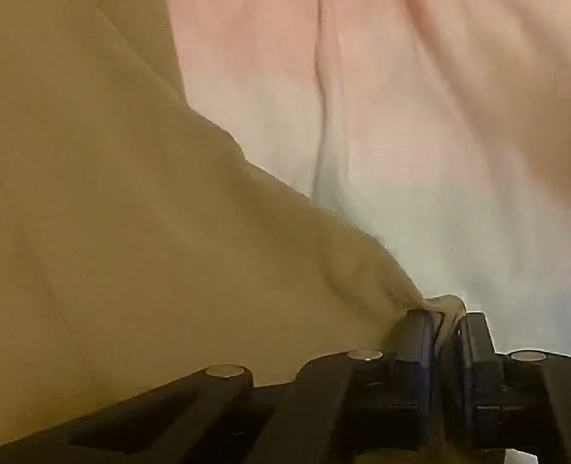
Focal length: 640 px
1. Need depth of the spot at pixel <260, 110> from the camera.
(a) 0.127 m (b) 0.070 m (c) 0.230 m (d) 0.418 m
c
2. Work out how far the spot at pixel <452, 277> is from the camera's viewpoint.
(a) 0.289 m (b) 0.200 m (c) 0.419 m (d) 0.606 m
b
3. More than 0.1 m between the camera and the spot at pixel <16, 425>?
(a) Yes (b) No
a
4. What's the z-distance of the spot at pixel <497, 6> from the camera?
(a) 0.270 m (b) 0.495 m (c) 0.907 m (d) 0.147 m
a
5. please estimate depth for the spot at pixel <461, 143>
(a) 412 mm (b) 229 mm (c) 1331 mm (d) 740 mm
b
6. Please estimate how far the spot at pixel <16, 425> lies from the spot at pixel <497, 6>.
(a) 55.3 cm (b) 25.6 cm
b
